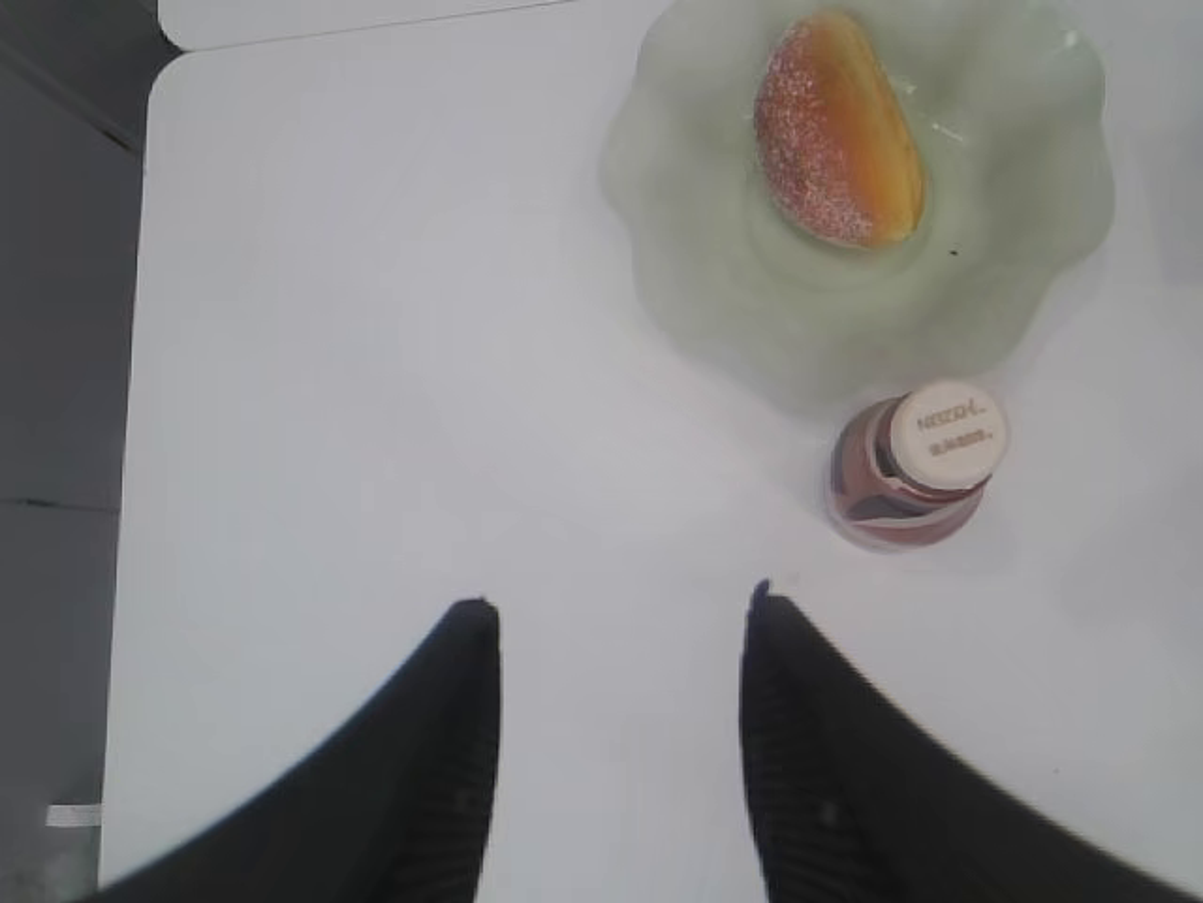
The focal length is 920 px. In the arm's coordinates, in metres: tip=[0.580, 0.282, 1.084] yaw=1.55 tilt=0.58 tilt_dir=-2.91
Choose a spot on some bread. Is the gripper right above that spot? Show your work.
Bread: at (841, 168)
Spot straight below the gripper: (719, 620)
Offset right in the picture ≈ 0.057 m
Offset up in the picture ≈ 0.192 m
Picture right, in the arm's axes = (cos(yaw), sin(yaw)) = (cos(1.55), sin(1.55)) = (0.021, 1.000)
Picture up, in the arm's axes = (-sin(yaw), cos(yaw)) = (-1.000, 0.021)
Move = offset right · picture right + offset up · picture up = 0.057 · (0.021, 1.000) + 0.192 · (-1.000, 0.021) = (-0.191, 0.061) m
New position = tip + move = (0.580, 0.282) + (-0.191, 0.061) = (0.389, 0.343) m
Distance to move = √((-0.191)² + 0.061²) = 0.201 m
Lined up (within 0.02 m)? 0.201 ≥ 0.02, so no
